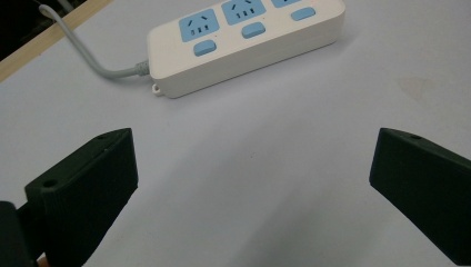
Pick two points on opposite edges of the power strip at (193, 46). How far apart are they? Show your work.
Physical size ≈ 7.3 cm
Edges: (192, 13), (195, 90)
Size in pixels = √((195 − 192)² + (90 − 13)²) = 77 px
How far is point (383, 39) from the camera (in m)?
0.194
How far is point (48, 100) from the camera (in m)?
0.256
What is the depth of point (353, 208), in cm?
14.8
